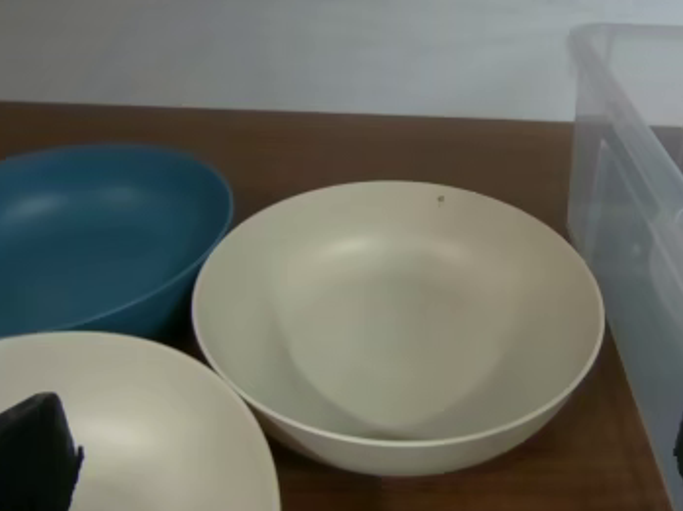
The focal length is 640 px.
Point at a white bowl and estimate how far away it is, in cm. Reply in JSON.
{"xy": [402, 304], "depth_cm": 37.4}
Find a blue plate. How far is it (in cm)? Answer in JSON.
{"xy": [61, 239], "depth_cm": 42.6}
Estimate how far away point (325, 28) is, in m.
0.589
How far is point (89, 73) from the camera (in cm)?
62.8
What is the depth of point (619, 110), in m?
0.243
